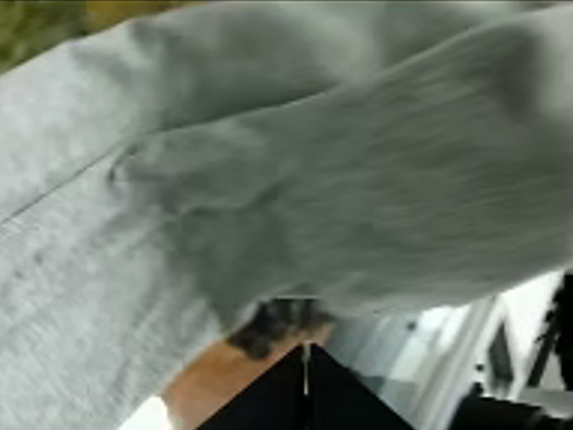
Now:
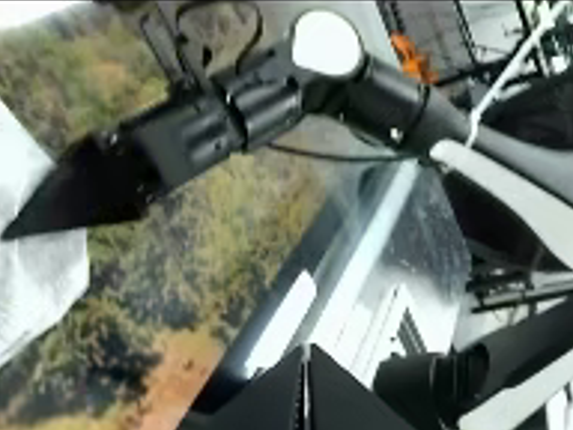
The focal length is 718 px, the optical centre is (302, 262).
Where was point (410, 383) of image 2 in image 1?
out of view
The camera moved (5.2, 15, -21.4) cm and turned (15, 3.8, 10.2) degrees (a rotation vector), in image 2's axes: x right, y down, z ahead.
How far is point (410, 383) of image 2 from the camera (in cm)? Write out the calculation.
Match in image 1: out of view, so can't triangulate
Depth by eye ≈ 77.9 cm
